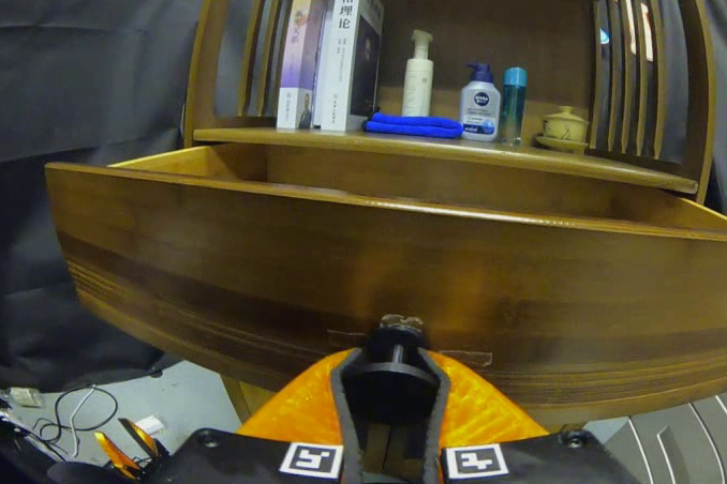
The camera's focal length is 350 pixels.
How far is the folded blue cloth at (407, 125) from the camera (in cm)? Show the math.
Real span ≈ 13.5 cm
Opposite edges: (365, 123), (462, 129)
Span in the image = √((462 − 365)² + (129 − 123)²) = 97 px
Depth = focal length × real span ÷ span in the image = 350 × 13.5 ÷ 97 = 48.7 cm
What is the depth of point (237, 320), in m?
0.162
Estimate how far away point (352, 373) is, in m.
0.115
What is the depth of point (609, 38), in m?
0.443
